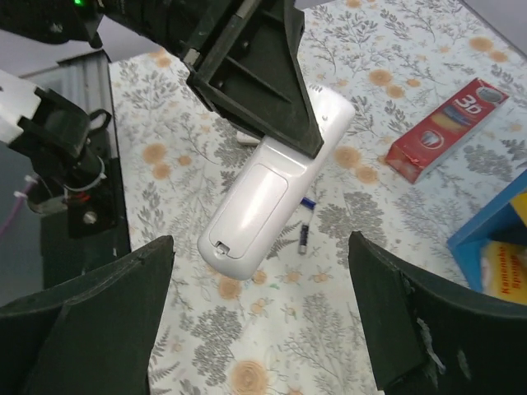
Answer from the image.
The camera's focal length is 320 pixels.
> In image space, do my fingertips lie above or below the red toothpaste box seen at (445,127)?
The fingertips appear below the red toothpaste box seen at (445,127) in the 2D image.
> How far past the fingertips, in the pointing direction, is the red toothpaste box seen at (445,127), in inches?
11.2 inches from the fingertips.
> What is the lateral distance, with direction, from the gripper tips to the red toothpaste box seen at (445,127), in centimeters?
Estimate: 25.2 centimeters to the right.
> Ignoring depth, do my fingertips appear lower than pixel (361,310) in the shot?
No.
